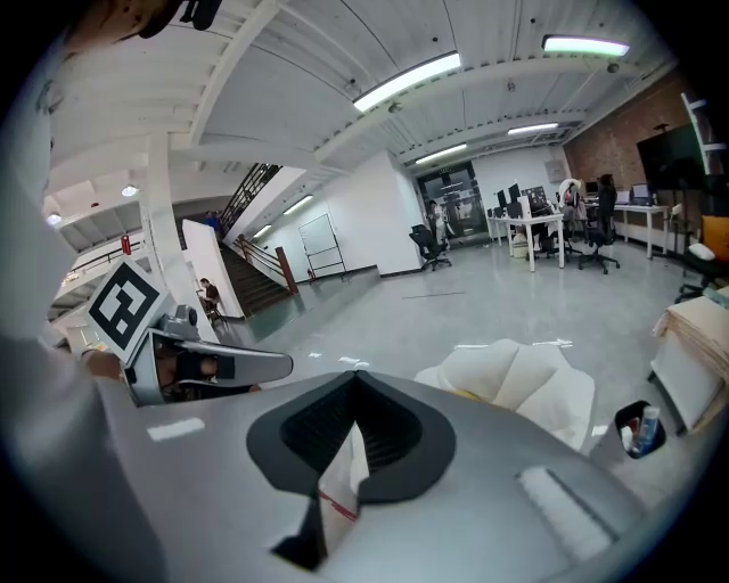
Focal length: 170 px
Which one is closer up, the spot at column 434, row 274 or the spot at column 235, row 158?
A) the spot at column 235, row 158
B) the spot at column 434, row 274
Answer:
A
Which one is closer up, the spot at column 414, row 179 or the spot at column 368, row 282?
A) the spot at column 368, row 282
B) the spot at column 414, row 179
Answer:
A
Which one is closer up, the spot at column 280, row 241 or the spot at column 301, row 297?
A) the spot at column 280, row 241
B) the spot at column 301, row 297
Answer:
B
